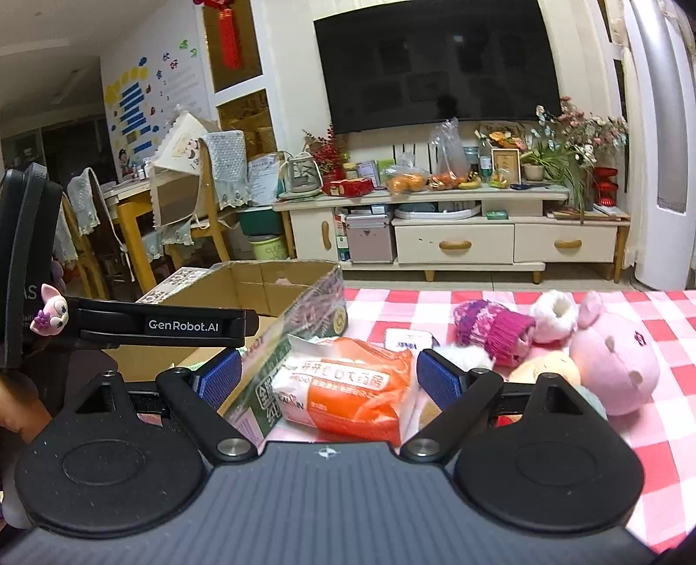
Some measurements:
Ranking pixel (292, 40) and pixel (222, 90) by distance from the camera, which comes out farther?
The more distant is pixel (222, 90).
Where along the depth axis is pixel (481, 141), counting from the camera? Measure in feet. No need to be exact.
I'd say 4 ft.
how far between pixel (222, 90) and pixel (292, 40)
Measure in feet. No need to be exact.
Estimated: 2 ft.
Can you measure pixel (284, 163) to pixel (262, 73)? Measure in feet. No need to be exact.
That's roughly 2 ft.
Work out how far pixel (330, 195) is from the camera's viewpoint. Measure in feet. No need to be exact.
I'd say 5 ft.
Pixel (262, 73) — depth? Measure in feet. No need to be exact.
I'd estimate 5 ft.
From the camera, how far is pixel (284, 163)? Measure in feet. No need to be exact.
About 5 ft from the camera.
